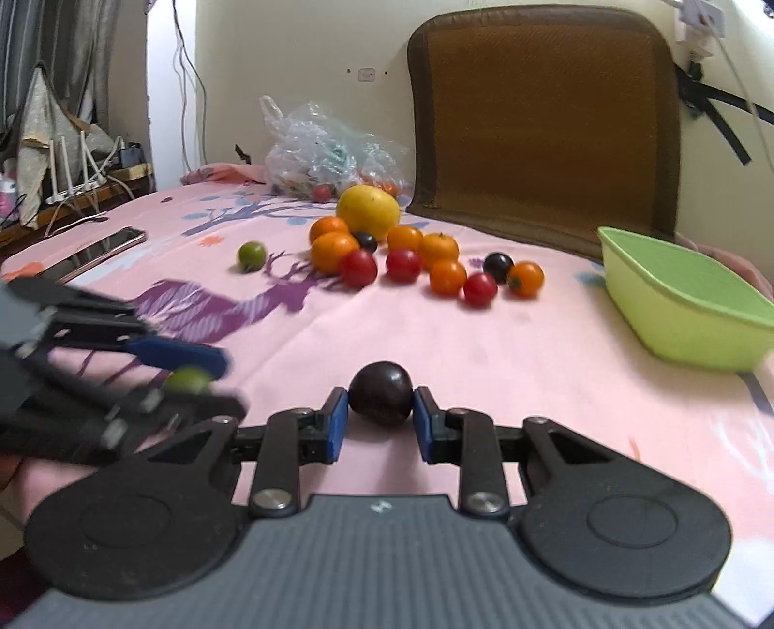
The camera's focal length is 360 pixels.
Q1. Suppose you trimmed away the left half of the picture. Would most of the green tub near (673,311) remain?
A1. Yes

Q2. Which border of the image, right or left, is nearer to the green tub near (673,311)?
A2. Right

